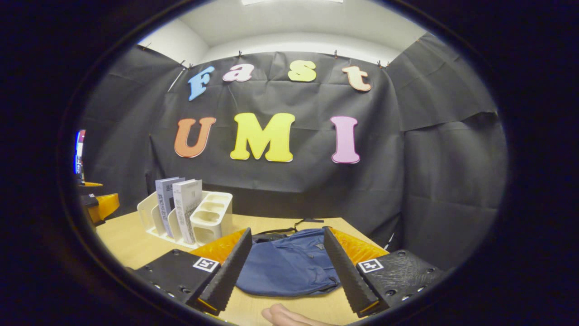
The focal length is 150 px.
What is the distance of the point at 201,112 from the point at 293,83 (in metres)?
0.624

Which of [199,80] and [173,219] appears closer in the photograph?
[173,219]

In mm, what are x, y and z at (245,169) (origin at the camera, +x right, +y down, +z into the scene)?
(-223, -46, 785)

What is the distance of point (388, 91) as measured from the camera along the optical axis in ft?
2.200

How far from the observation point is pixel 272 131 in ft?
2.553

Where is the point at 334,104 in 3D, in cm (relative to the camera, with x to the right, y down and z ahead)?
(28.0, -48.8, 76.3)

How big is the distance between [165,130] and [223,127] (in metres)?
0.487

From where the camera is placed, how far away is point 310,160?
77.3cm

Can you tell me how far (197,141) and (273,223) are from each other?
0.702m

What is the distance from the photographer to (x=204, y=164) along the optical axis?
30.45 inches

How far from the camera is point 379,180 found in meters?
0.750

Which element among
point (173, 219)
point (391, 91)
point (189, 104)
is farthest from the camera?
point (189, 104)

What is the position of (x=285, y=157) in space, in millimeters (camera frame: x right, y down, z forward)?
(-10, -115, 783)

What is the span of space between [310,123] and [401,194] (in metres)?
0.732

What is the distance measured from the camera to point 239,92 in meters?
0.761

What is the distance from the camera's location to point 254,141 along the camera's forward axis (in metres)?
0.781

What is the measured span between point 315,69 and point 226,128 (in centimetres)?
75.8

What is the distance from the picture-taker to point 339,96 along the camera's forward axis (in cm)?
75.4

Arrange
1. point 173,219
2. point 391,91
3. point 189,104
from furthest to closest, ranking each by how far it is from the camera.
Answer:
point 189,104, point 391,91, point 173,219

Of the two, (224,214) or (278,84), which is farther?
(278,84)

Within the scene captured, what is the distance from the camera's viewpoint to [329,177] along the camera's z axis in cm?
77.4

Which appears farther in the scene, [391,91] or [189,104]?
[189,104]

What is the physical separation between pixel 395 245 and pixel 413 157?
0.631 meters
